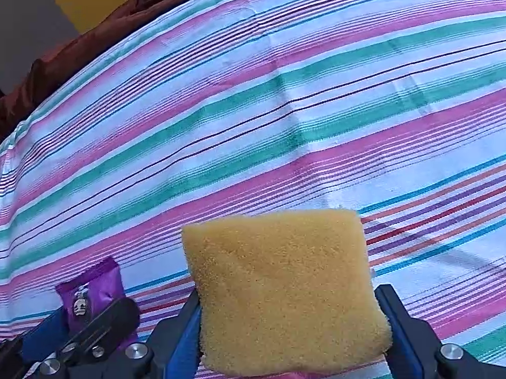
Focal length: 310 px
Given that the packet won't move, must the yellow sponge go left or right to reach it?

Left.

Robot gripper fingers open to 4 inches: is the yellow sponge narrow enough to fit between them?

Yes.

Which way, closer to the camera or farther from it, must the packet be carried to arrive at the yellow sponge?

Closer.

